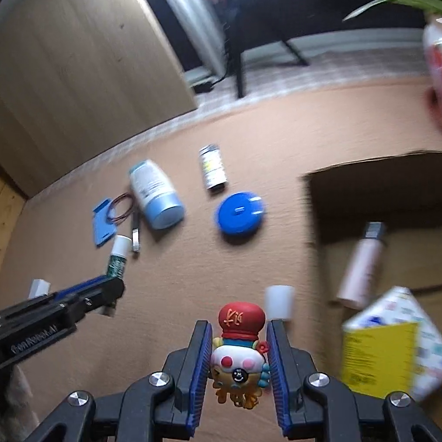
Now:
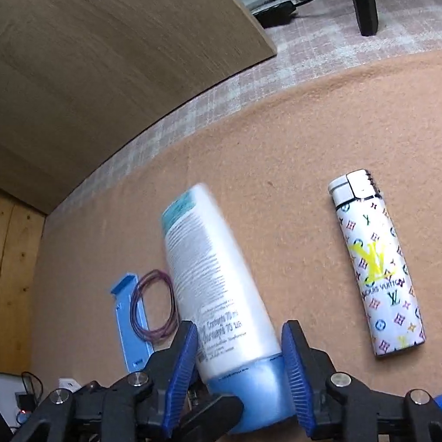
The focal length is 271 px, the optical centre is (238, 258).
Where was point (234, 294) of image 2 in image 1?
[162, 178]
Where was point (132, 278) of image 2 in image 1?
[109, 200]
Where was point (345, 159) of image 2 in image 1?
[210, 143]
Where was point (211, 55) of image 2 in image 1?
[168, 104]
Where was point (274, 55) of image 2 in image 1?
[196, 108]
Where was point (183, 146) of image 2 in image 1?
[147, 145]
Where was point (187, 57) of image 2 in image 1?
[156, 103]
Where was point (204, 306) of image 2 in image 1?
[151, 182]
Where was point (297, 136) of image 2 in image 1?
[196, 138]
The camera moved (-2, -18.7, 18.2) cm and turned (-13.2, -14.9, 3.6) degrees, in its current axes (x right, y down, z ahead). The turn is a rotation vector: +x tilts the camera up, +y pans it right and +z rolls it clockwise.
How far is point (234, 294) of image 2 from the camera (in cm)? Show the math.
In image 1: (162, 178)
Lens distortion: too large to triangulate
Depth ~ 12.4 cm
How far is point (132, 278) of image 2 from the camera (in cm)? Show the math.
In image 1: (109, 200)
Lens distortion: too large to triangulate
Depth ~ 21.1 cm
